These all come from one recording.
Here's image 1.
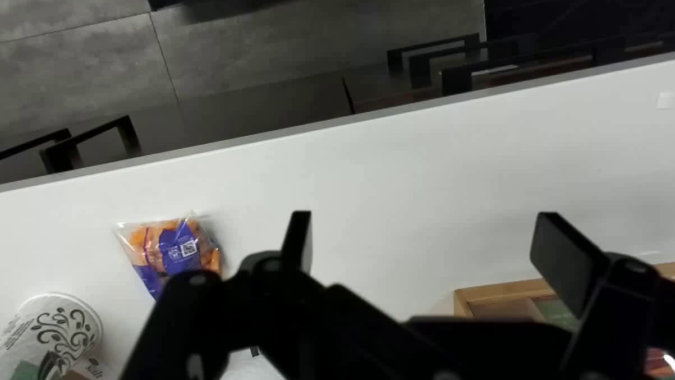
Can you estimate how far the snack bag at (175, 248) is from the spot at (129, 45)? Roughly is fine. About 40 inches
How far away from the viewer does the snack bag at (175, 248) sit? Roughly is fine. About 16 inches
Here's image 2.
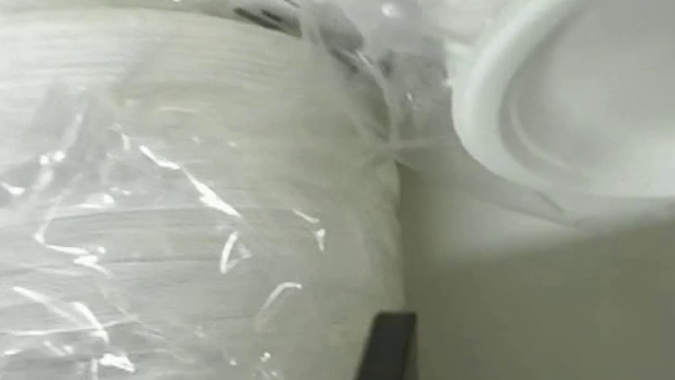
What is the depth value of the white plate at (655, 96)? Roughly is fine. About 13 inches
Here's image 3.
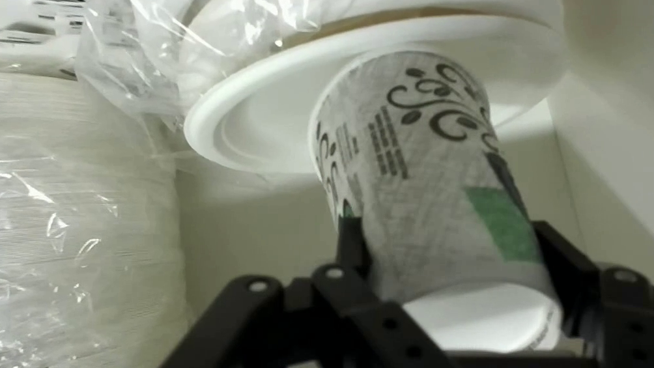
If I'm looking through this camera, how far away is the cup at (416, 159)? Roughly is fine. About 6 inches
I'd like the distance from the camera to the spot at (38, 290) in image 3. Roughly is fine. About 11 inches
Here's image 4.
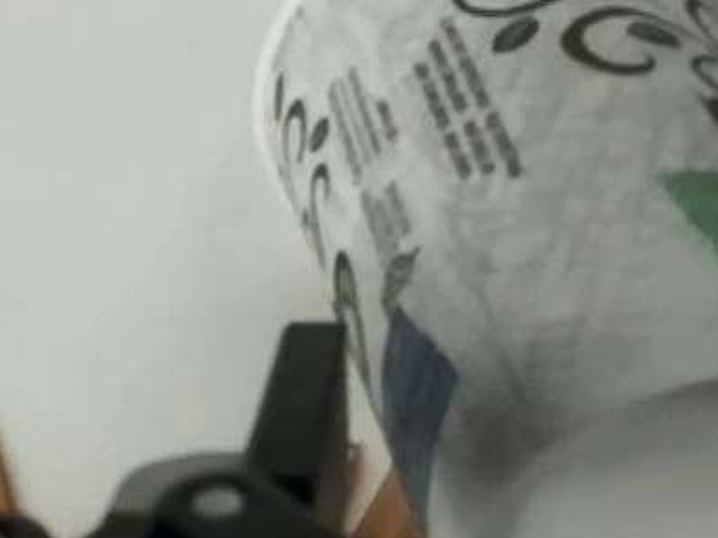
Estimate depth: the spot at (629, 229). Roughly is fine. About 6 inches
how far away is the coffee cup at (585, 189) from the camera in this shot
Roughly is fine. About 7 inches
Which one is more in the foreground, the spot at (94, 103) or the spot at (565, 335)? The spot at (565, 335)
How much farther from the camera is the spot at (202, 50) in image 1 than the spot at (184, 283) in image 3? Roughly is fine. 32 inches
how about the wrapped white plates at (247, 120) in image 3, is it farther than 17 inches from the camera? No
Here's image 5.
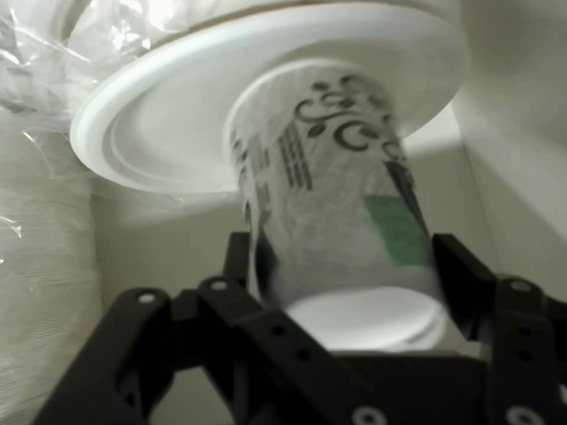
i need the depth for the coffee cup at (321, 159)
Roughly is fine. About 6 inches
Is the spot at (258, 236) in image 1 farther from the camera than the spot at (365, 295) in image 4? Yes
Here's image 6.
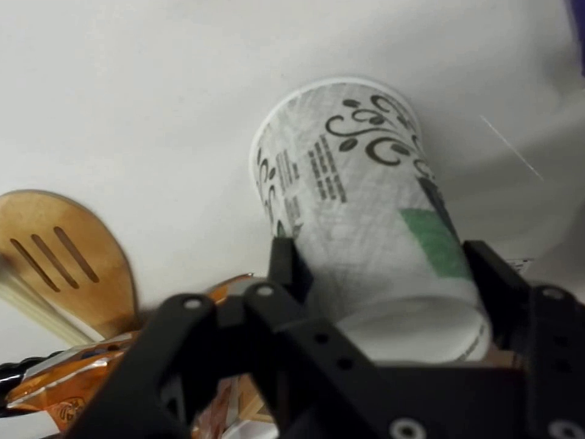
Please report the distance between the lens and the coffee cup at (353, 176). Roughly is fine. About 6 inches
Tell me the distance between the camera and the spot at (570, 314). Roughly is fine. About 4 inches
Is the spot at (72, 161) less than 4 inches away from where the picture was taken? No
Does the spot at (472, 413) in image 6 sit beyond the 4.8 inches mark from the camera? No
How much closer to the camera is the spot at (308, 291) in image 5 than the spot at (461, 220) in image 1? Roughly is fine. 11 inches
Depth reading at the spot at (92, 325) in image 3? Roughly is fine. About 12 inches
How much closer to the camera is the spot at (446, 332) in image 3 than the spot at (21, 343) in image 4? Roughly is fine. 5 inches
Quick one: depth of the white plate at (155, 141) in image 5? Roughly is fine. About 11 inches
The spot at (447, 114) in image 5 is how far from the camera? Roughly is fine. About 16 inches
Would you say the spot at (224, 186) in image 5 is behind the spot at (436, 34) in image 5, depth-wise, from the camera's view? Yes
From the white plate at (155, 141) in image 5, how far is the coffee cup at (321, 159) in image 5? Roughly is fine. About 6 inches
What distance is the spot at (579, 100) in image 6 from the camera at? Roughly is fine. About 9 inches
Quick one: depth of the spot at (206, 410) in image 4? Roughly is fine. About 11 inches
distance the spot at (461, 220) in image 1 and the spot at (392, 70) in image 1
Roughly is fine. About 31 inches
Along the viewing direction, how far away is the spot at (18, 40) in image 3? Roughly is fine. About 12 inches
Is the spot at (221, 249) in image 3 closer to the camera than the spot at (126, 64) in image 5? No
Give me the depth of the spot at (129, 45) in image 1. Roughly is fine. About 47 inches
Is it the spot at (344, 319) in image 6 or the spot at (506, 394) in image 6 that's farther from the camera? The spot at (344, 319) in image 6
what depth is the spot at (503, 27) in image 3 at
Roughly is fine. About 8 inches
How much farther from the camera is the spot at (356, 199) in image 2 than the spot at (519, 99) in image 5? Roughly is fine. 4 inches
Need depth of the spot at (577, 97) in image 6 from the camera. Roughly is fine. About 9 inches
